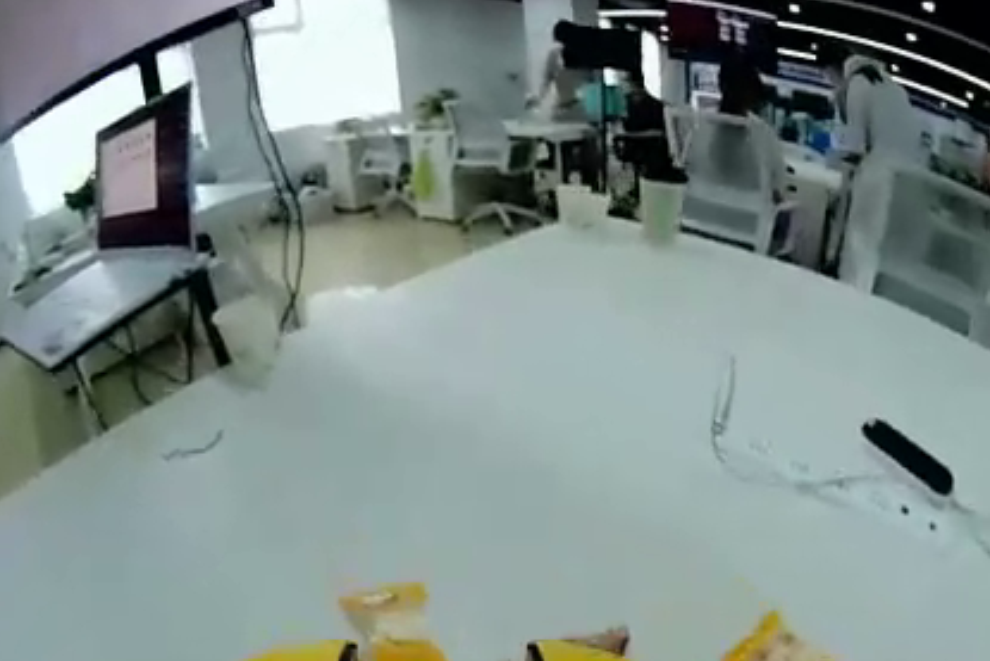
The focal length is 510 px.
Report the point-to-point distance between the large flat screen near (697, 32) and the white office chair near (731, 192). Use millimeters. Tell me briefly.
Roughly 1011mm.
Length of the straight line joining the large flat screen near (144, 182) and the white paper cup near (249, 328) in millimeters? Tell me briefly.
Estimated: 345mm.
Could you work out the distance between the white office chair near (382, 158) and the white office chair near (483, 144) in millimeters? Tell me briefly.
Somewhere around 1156mm.
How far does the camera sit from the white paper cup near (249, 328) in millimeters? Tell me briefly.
It's roughly 490mm from the lens.
